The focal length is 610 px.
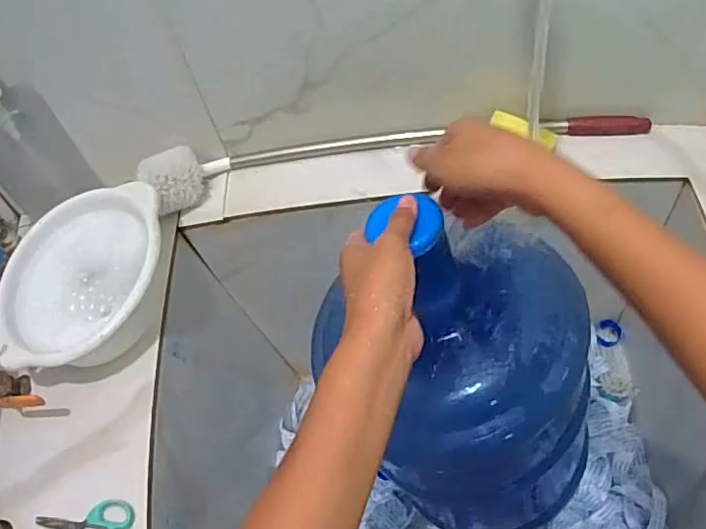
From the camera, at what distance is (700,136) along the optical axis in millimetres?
627

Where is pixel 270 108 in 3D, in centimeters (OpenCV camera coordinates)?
(-9.4, -17.4, 65.5)

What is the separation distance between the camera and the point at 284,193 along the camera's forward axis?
65.6 cm

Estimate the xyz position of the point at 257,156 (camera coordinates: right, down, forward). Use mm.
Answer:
(-115, -130, 717)

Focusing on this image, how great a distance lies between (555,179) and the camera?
12.53 inches

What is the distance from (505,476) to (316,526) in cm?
35.5

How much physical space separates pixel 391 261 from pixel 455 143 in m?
0.087

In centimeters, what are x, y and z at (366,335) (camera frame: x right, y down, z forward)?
(0.8, 4.2, 35.9)

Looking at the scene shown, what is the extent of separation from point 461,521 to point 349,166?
457 millimetres

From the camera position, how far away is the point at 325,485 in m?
0.325

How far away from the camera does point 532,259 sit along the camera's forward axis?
1.593 ft

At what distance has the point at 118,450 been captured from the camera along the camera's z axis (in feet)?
1.804

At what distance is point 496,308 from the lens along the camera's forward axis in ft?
1.541

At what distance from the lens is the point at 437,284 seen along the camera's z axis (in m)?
0.488

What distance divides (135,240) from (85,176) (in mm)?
158

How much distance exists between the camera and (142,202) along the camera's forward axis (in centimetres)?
60.7
